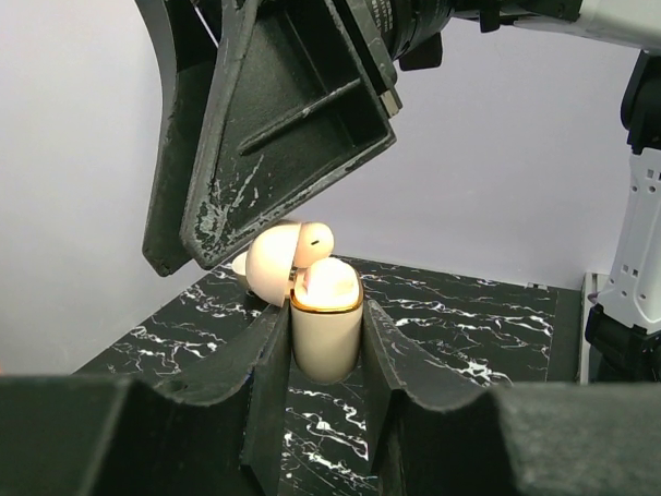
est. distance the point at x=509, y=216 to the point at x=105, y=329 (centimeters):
78.8
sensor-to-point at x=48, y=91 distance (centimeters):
62.1
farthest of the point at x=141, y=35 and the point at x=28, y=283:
point at x=141, y=35
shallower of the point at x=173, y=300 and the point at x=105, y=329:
point at x=105, y=329
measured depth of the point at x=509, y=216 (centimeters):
82.3
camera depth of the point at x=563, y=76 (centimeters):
68.2
